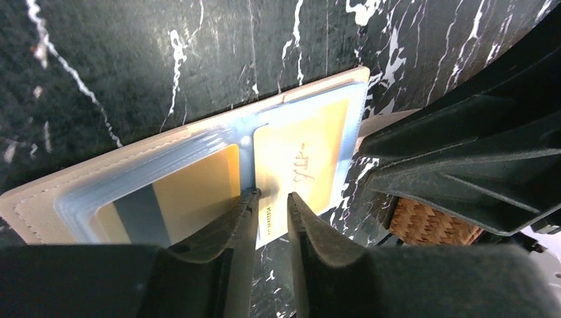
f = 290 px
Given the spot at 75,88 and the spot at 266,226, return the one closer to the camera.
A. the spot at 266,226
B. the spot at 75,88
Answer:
B
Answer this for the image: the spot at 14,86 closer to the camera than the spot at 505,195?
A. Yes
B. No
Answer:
A
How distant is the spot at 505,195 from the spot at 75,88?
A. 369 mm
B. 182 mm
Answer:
B
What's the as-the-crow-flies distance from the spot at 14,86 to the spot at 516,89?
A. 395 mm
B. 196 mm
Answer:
B
